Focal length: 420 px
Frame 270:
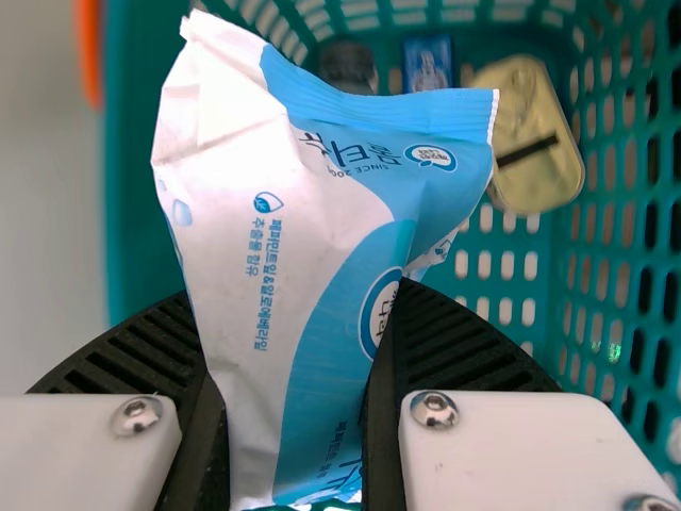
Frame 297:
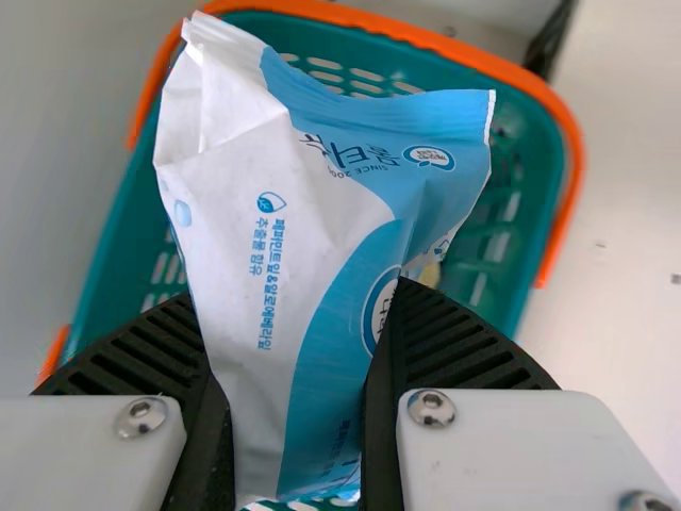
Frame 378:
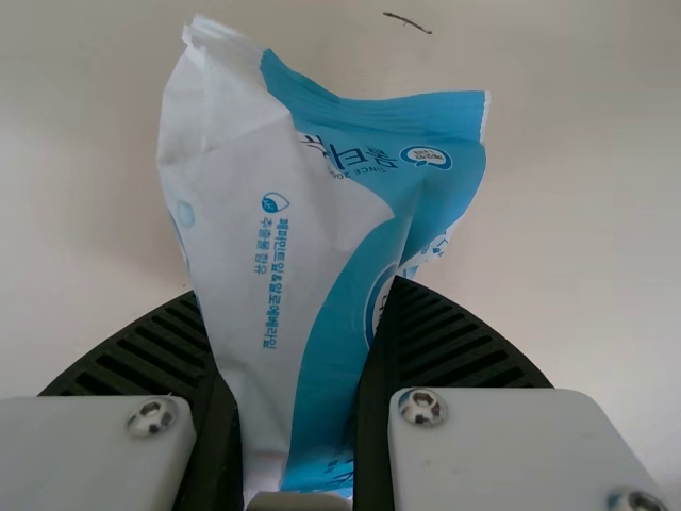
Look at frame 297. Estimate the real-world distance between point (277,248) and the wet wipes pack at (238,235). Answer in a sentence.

A string stretched from point (277,248) to the wet wipes pack at (238,235) would measure 0.008 meters.

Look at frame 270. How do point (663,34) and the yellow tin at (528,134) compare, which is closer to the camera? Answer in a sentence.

Measured from the camera, the closer of point (663,34) and the yellow tin at (528,134) is point (663,34).

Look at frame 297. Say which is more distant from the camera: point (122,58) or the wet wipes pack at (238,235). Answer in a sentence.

Of point (122,58) and the wet wipes pack at (238,235), the one sitting further away is point (122,58).

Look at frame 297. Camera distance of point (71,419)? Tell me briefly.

The distance from the camera to point (71,419) is 0.065 meters.

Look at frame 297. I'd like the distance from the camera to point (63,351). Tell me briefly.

Looking through the camera, point (63,351) is about 0.259 meters away.

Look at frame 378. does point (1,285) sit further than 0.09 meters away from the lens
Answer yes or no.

yes

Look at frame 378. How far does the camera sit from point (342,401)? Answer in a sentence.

The distance from the camera to point (342,401) comes out to 0.087 meters.

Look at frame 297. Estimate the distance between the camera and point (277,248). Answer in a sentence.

From where the picture was taken, point (277,248) is about 0.082 meters away.

